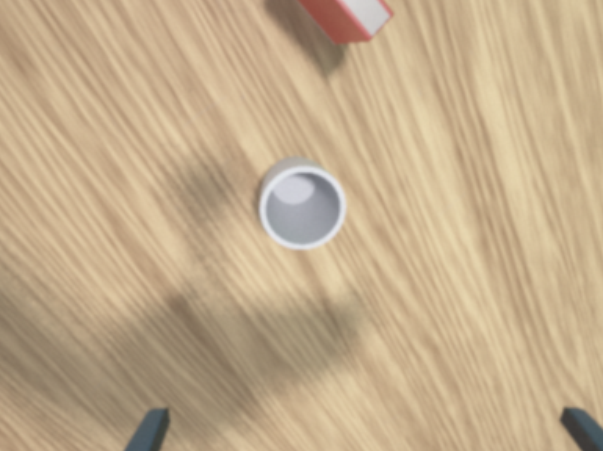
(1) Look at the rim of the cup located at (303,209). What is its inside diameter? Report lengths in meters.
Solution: 0.045 m
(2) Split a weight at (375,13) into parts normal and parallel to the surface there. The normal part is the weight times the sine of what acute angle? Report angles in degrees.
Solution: 90°
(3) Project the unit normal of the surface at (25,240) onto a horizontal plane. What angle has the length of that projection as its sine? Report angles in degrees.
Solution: 0°
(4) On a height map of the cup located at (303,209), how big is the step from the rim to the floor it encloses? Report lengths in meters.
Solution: 0.061 m
